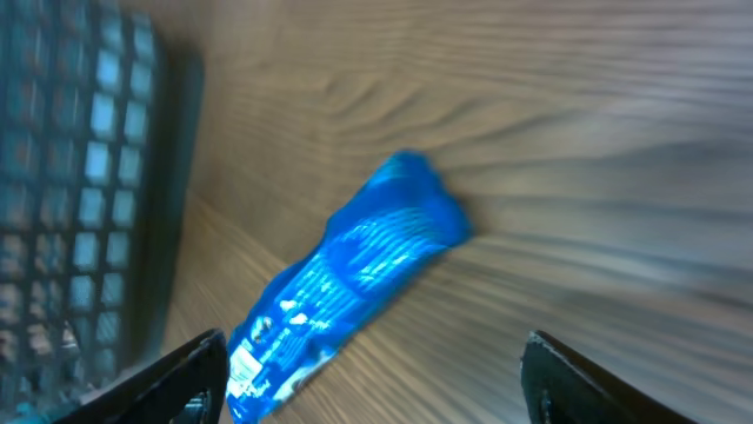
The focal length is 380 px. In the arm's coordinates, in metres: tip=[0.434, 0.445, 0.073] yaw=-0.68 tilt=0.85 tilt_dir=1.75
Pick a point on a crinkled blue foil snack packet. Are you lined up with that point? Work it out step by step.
Crinkled blue foil snack packet: at (401, 222)
Where the gripper would land if lowered vertically: (495, 311)
Offset right in the picture ≈ -0.023 m
Offset up in the picture ≈ 0.034 m
Picture right, in the arm's axes = (cos(yaw), sin(yaw)) = (cos(-0.68), sin(-0.68)) = (0.778, -0.629)
Picture up, in the arm's axes = (-sin(yaw), cos(yaw)) = (0.629, 0.778)
Move = offset right × picture right + offset up × picture up = -0.023 × (0.778, -0.629) + 0.034 × (0.629, 0.778) = (0.003, 0.041) m
Goal = tip + move = (0.434, 0.445) + (0.003, 0.041) = (0.437, 0.486) m
Distance to move = √(0.003² + 0.041²) = 0.041 m
Lined up (within 0.02 m)? 0.041 ≥ 0.02, so no
